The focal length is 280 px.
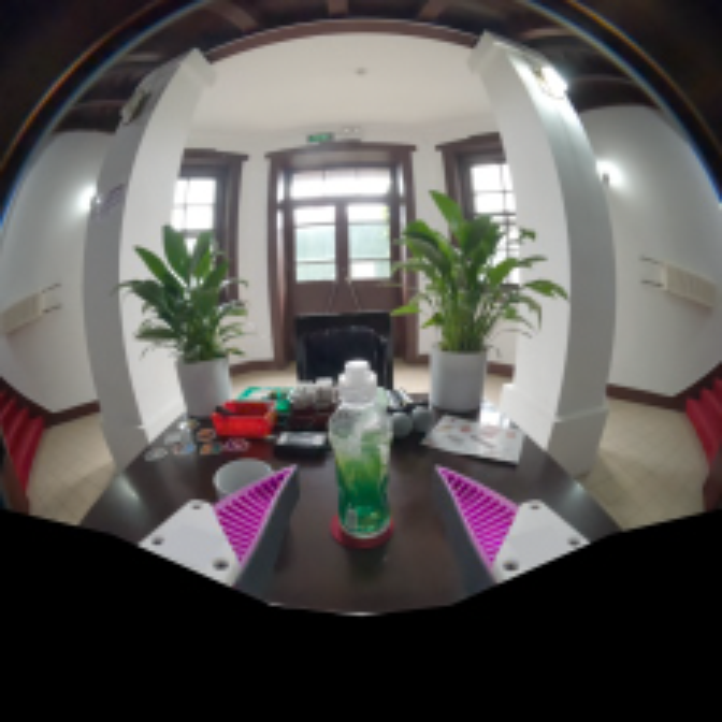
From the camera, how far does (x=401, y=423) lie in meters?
0.563

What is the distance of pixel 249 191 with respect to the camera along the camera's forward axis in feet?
9.430

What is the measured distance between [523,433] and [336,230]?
3.362 meters

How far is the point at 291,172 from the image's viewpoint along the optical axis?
3.048 metres

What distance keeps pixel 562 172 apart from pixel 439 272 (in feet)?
2.933

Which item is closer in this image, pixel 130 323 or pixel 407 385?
pixel 130 323

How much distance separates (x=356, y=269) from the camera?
3.463 metres

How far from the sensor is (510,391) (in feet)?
4.588

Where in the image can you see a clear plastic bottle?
(362, 452)

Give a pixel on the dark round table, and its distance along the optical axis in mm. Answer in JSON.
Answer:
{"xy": [323, 568], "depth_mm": 271}

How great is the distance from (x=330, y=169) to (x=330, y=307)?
190.2 centimetres

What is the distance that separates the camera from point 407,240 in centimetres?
61.4

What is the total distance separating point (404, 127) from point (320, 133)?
1067 millimetres

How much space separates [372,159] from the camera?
115.37 inches

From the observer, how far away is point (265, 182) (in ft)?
9.357

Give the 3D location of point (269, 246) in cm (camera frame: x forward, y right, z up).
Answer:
(308.9, -113.4, 136.6)

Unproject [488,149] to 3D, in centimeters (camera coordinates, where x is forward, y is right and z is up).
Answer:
(241.9, 152.7, 254.9)

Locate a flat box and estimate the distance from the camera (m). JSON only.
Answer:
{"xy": [478, 436], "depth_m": 0.562}

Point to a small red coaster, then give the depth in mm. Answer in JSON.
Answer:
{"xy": [362, 539], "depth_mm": 295}

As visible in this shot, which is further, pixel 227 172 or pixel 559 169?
pixel 227 172
